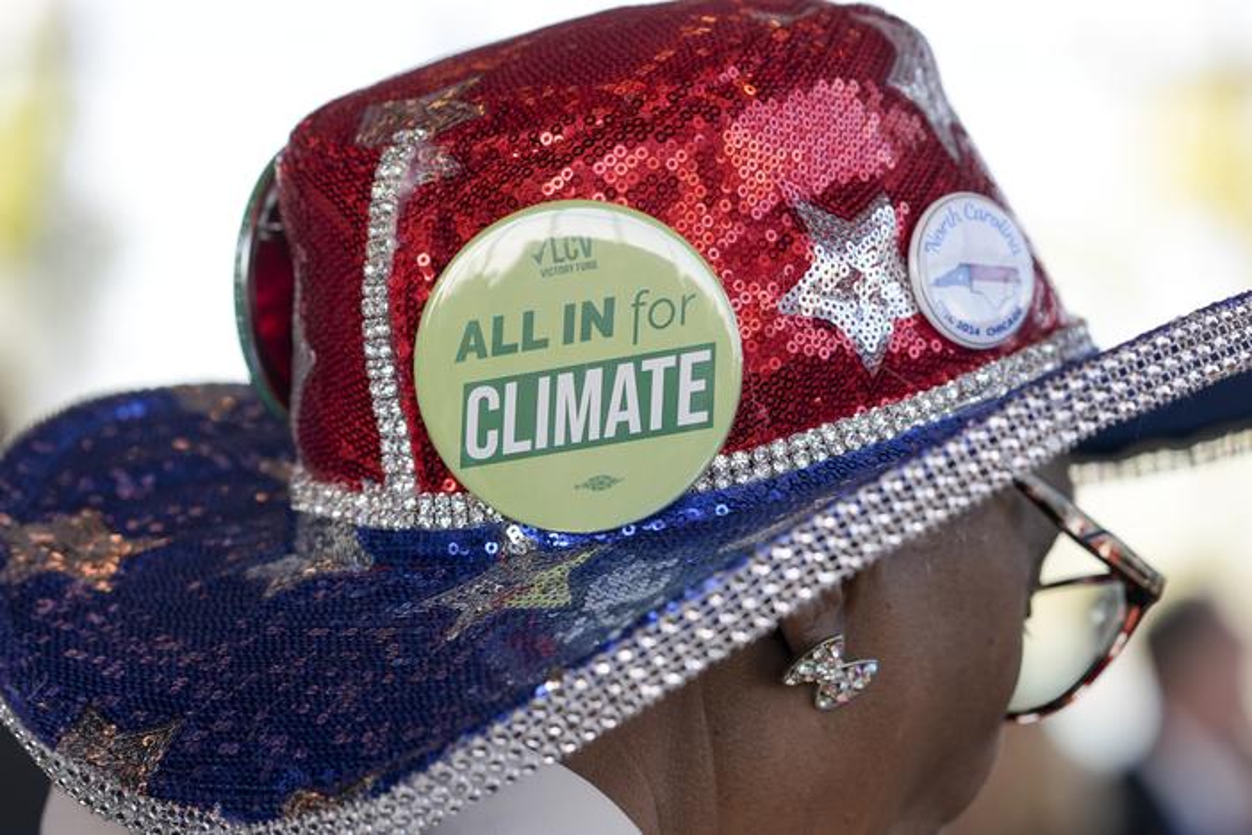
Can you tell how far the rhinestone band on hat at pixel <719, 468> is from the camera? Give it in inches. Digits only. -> 23.6
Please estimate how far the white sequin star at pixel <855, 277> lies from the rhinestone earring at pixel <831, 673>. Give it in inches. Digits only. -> 3.7
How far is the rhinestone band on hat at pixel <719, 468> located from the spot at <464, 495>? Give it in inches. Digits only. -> 2.5
